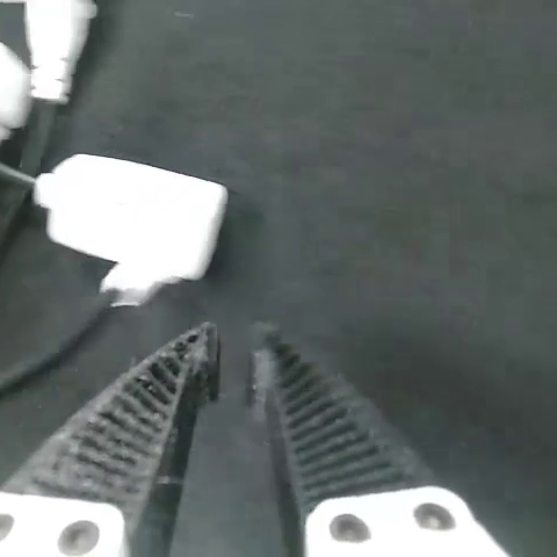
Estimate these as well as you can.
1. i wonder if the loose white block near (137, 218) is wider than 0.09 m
No.
